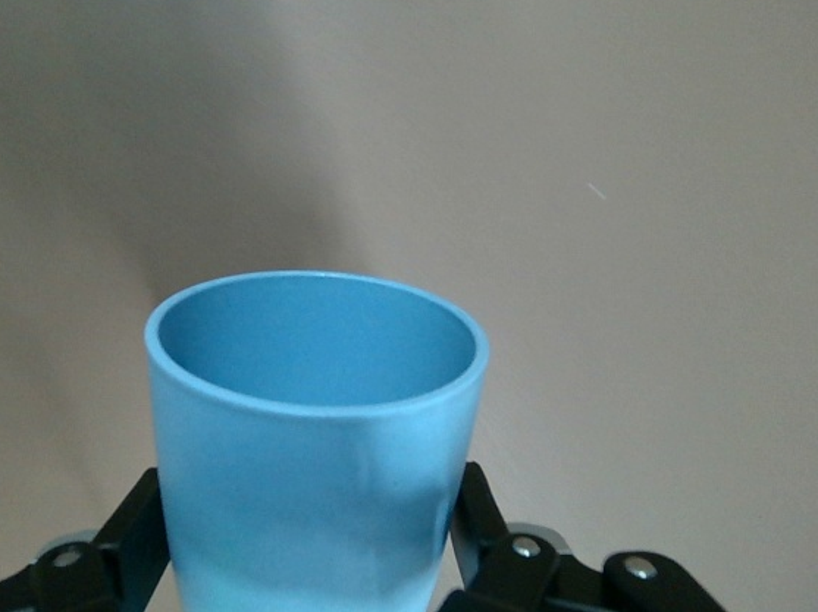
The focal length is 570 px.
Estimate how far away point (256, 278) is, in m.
0.163
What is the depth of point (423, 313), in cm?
15.9
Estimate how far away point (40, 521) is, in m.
0.248
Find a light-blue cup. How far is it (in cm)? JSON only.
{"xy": [316, 392], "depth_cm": 17.6}
